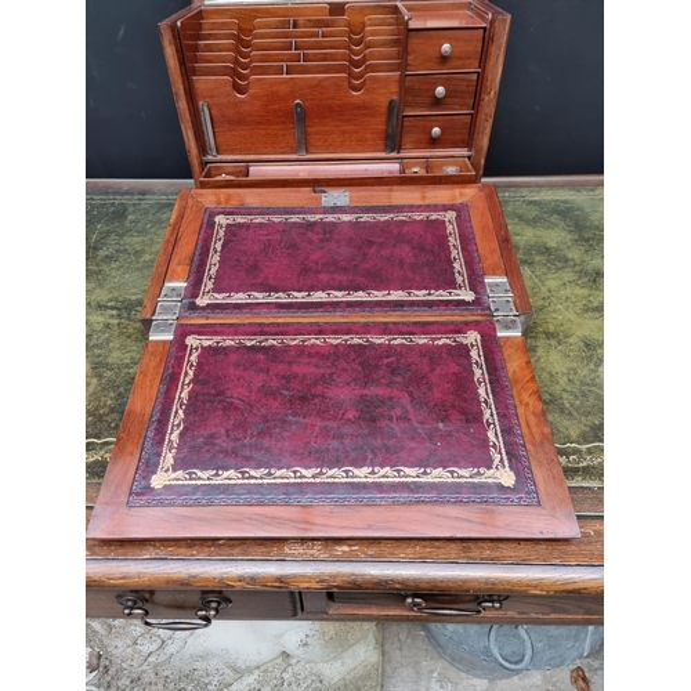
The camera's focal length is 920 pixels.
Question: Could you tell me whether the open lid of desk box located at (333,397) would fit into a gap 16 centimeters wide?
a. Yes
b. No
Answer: b

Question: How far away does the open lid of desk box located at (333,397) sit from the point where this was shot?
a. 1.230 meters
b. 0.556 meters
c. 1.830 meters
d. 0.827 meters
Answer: d

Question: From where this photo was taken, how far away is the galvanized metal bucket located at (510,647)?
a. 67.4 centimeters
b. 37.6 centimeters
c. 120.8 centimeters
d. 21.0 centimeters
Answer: c

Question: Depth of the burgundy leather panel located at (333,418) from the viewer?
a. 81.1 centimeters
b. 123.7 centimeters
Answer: a

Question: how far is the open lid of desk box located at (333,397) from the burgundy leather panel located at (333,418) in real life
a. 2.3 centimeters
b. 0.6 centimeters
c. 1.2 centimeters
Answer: a

